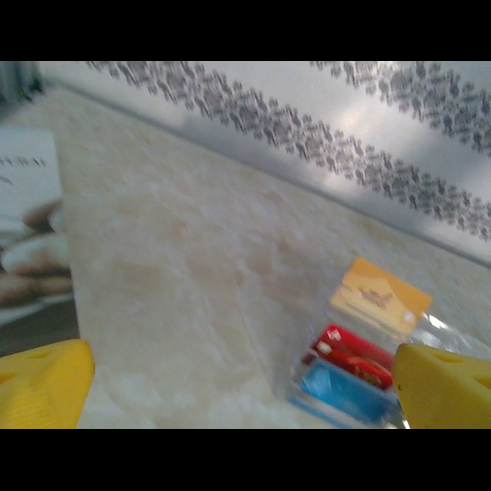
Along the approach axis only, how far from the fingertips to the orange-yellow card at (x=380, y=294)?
0.169 m

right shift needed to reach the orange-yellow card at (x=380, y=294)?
yes

